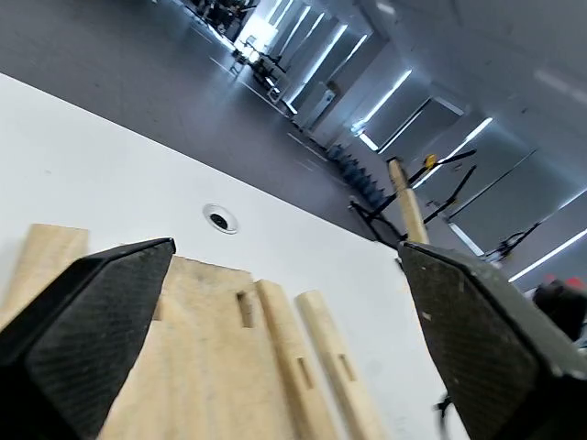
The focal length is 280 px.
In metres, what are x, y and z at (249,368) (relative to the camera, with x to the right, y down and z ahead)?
(-0.037, 0.110, 0.228)

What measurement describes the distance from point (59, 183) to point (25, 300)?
0.151m

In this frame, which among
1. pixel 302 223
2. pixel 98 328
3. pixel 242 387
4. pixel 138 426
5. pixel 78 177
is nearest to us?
pixel 98 328

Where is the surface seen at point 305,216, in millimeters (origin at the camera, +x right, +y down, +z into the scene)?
(25, -41, 635)

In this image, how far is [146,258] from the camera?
0.079 metres

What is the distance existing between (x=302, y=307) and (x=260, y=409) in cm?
18.1

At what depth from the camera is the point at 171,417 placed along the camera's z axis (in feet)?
0.546

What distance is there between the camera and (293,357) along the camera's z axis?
0.912 feet

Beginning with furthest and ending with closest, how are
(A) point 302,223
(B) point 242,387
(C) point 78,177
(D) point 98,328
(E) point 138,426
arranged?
(A) point 302,223
(C) point 78,177
(B) point 242,387
(E) point 138,426
(D) point 98,328

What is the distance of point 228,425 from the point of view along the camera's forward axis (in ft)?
0.608

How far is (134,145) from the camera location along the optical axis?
39.0cm

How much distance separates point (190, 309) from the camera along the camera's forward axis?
0.230m

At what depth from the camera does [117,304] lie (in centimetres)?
6.6

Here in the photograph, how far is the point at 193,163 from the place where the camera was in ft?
1.514

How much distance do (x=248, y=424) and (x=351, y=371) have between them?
170mm

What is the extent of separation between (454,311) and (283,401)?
0.679 feet

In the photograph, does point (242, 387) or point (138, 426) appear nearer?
point (138, 426)

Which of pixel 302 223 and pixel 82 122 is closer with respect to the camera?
pixel 82 122

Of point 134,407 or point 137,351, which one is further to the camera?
point 134,407

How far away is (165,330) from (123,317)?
0.152 meters

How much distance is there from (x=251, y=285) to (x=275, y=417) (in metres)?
0.128

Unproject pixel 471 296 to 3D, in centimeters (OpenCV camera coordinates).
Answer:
(3.8, 1.3, 6.0)

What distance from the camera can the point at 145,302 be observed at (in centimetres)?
7.8
